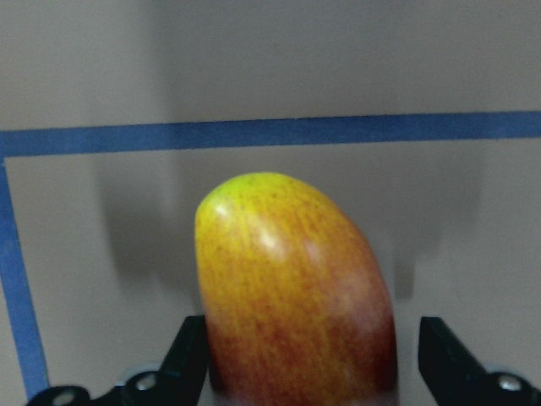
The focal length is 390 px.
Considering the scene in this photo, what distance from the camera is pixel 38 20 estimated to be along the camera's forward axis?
0.13 metres

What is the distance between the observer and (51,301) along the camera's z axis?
155 millimetres

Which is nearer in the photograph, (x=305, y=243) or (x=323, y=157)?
(x=305, y=243)

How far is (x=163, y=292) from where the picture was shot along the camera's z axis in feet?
0.51

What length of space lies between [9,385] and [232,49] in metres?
0.16

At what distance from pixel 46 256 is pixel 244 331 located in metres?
0.09

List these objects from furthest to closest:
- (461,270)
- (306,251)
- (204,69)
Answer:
1. (461,270)
2. (204,69)
3. (306,251)

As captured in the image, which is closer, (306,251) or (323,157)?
(306,251)

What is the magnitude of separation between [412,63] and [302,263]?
0.274 ft

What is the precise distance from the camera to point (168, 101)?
140mm

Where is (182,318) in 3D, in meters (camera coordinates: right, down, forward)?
(-0.037, 0.046, 0.159)

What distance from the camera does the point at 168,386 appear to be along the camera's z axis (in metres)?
0.10

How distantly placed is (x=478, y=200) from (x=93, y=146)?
5.81 inches

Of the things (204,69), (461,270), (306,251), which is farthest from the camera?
(461,270)

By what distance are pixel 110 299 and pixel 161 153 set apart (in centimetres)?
6.3

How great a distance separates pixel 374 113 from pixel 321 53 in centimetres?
2.9

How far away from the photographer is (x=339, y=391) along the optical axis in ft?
0.38

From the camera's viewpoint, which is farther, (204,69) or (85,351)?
(85,351)

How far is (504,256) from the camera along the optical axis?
160 mm

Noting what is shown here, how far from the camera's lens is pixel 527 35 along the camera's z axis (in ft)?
0.46

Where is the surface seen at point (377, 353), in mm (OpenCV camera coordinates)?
(32, 45, 120)

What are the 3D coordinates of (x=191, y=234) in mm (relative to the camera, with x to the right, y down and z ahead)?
(-31, 12, 152)

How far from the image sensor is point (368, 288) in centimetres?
12.0
